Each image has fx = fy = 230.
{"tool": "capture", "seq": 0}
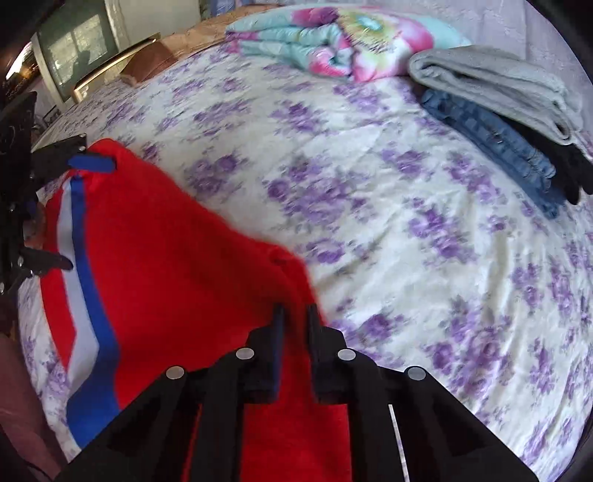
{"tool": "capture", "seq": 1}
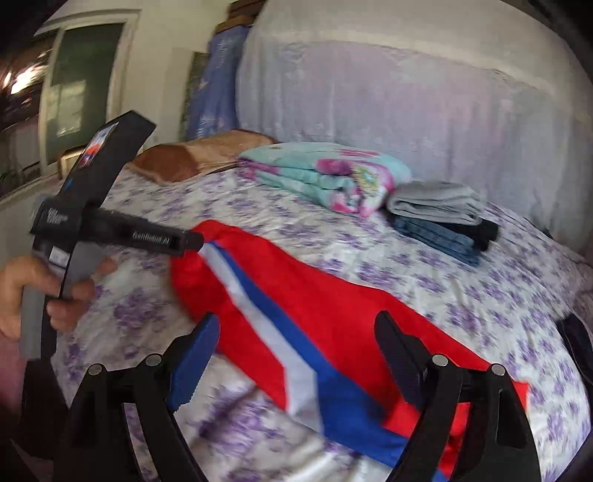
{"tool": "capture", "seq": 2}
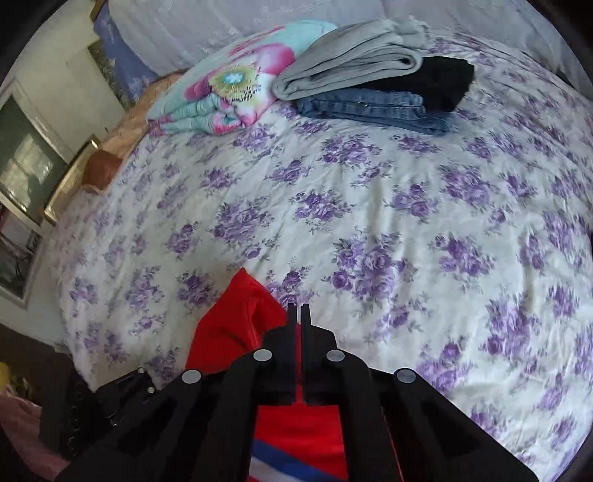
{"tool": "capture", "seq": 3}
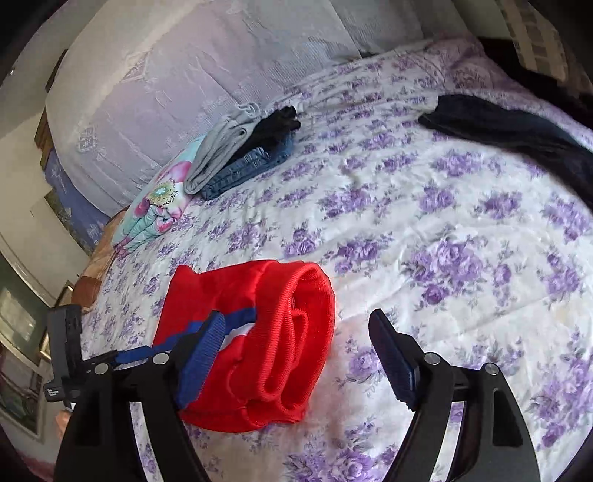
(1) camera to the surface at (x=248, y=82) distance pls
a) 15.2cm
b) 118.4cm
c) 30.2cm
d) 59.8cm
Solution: d
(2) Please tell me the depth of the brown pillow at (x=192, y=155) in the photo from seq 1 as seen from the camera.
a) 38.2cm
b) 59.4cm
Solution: b
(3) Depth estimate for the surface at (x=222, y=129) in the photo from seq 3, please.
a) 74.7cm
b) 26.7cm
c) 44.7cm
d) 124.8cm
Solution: c
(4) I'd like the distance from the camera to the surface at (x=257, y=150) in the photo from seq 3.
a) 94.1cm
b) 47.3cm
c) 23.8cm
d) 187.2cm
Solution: b
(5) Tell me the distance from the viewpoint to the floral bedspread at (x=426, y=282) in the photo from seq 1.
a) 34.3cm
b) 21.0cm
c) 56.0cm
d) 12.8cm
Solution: a
